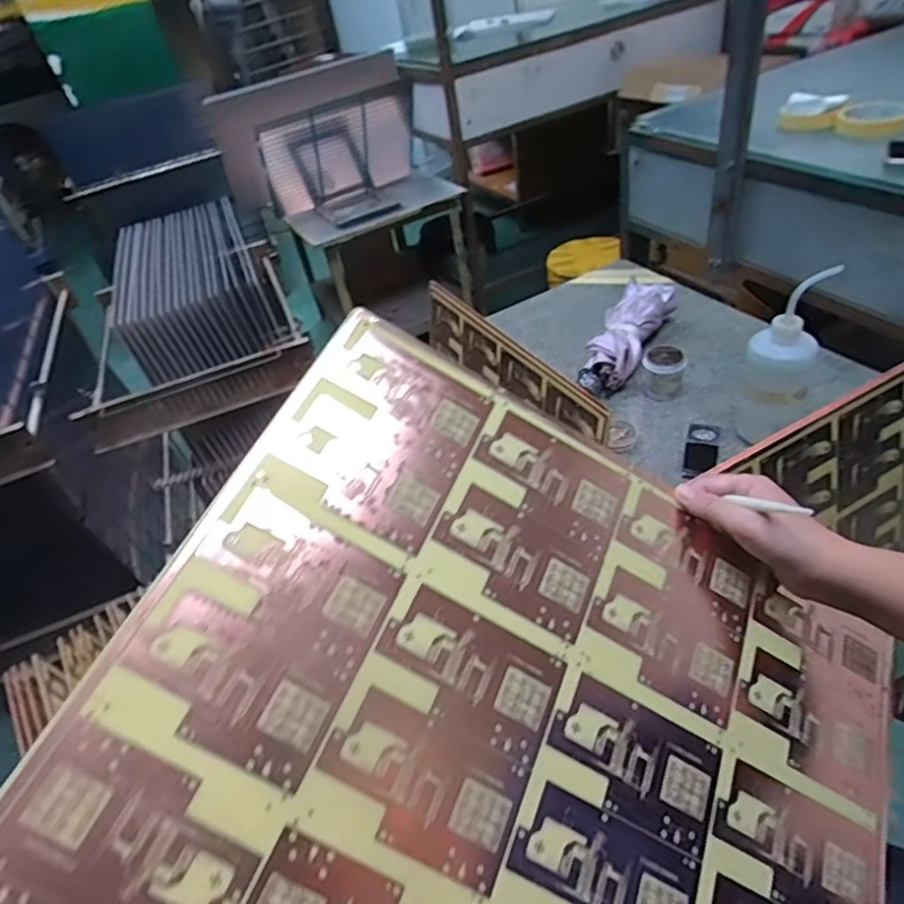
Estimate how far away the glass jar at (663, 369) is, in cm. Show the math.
Edges: (663, 344), (663, 401)
Real size ≈ 8.3 cm
Size in pixels = 401 − 344 = 57 px
Focal length ≈ 610 px
Depth = focal length × real size / size in pixels = 610 × 8.3 / 57 = 88.8 cm
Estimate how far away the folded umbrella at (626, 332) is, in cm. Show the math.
Edges: (660, 283), (588, 392)
Real size ≈ 20.8 cm
Size in pixels = √((660 − 588)² + (392 − 283)²) = 131 px
Depth = focal length × real size / size in pixels = 610 × 20.8 / 131 = 96.9 cm
